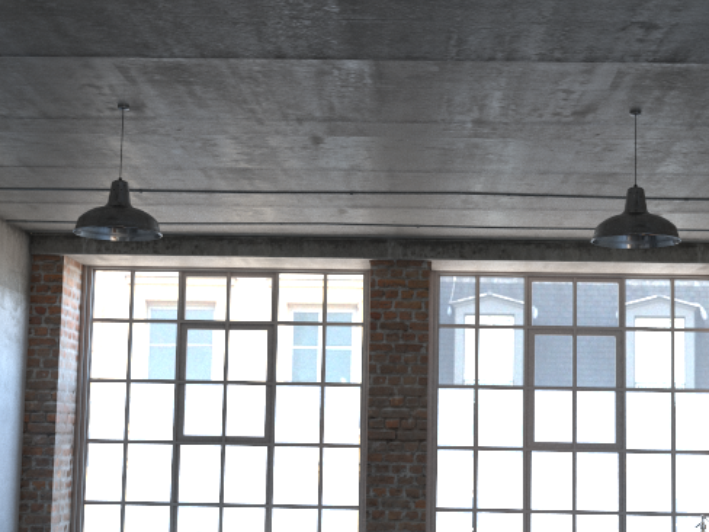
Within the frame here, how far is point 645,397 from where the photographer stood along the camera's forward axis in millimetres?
12582

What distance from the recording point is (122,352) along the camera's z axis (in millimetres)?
12930

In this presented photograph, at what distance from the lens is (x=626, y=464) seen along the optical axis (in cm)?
1250

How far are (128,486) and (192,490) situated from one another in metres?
0.64

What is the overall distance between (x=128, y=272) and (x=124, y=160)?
418 cm

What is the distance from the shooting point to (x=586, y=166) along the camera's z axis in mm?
8801

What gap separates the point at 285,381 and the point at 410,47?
328 inches

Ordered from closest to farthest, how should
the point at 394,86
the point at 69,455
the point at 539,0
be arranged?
the point at 539,0, the point at 394,86, the point at 69,455

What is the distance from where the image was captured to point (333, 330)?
12841 mm

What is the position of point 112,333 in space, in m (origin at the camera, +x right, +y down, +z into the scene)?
(-2.42, 0.68, 12.96)

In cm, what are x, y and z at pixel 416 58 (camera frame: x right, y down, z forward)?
(23, -78, 487)

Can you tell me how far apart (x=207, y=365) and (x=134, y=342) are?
769mm

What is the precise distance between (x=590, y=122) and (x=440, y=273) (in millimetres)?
5312

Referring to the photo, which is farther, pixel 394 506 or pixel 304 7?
pixel 394 506

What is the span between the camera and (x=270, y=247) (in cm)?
1211

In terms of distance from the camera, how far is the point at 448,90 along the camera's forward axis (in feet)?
23.0

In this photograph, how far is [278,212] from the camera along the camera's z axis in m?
10.9

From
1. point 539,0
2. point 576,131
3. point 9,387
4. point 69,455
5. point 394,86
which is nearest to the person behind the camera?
point 539,0

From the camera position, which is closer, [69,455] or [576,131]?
[576,131]

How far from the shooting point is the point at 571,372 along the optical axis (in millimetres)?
12659

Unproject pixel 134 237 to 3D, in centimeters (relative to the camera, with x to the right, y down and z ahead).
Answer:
(-130, -17, 765)

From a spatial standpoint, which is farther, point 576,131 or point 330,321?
point 330,321

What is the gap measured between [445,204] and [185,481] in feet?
14.1
